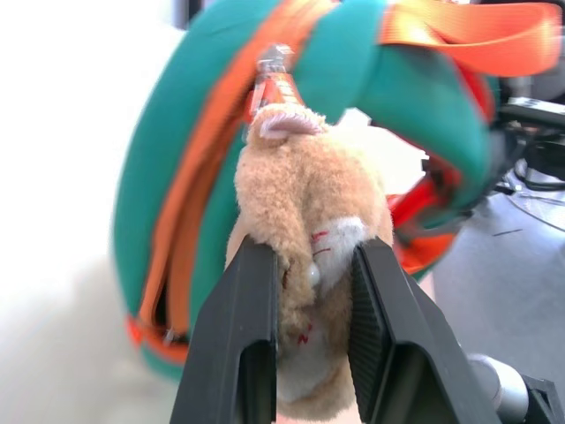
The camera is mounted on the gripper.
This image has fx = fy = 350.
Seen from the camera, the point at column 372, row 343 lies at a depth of 6.4 centimetres.
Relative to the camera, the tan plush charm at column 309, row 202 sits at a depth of 8.0 centimetres.
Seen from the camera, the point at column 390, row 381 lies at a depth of 6.4 centimetres.
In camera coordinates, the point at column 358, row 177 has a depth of 8.2 centimetres.
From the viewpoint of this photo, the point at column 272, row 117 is 8.1 centimetres away.
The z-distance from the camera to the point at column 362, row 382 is 7.0 centimetres.
